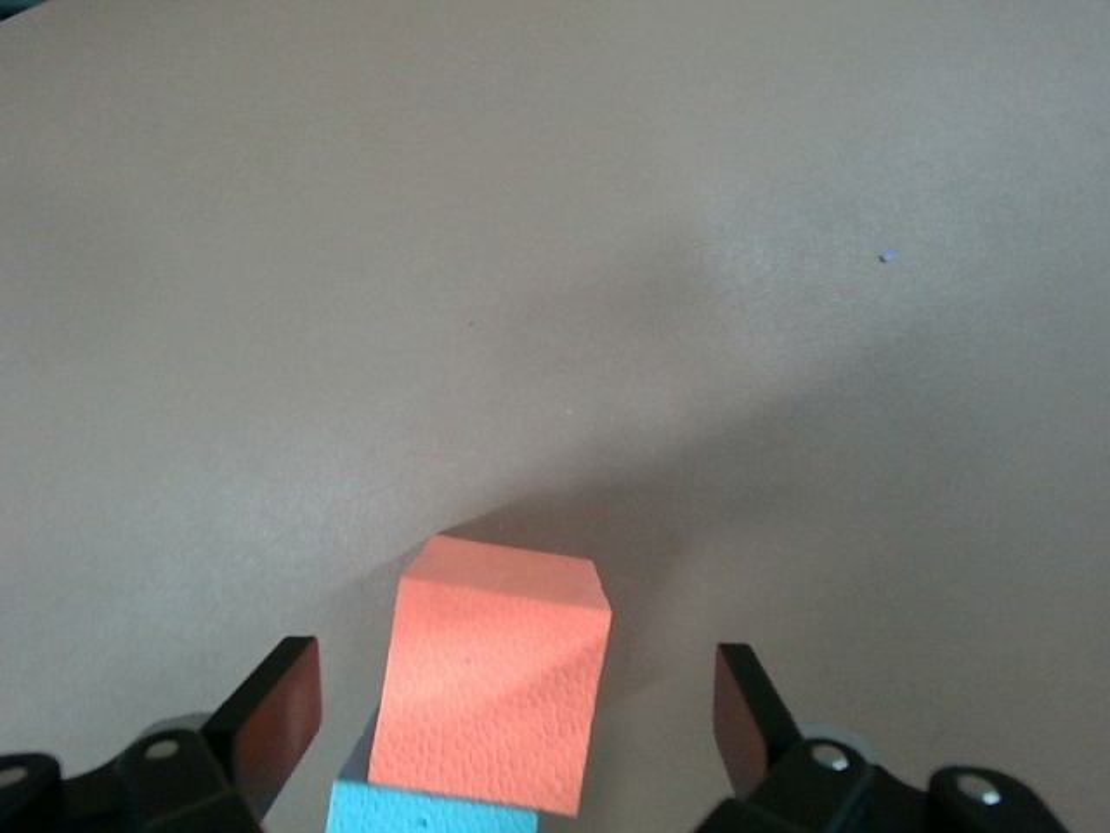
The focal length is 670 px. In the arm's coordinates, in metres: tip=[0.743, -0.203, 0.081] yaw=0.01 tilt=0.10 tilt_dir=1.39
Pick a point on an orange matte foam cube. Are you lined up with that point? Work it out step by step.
Orange matte foam cube: pixel (498, 625)
Where the gripper would land: (522, 648)
Offset right in the picture ≈ -0.007 m
Offset up in the picture ≈ 0.007 m
Picture right, in the arm's axes = (cos(yaw), sin(yaw)) = (cos(0.01), sin(0.01)) = (1.000, 0.010)
Picture up, in the arm's axes = (-sin(yaw), cos(yaw)) = (-0.010, 1.000)
Move = offset right × picture right + offset up × picture up = -0.007 × (1.000, 0.010) + 0.007 × (-0.010, 1.000) = (-0.007, 0.007) m
New position = tip + move = (0.743, -0.203) + (-0.007, 0.007) = (0.736, -0.196) m
Distance to move = √((-0.007)² + 0.007²) = 0.010 m
Lined up (within 0.02 m)? 0.010 < 0.02, so yes
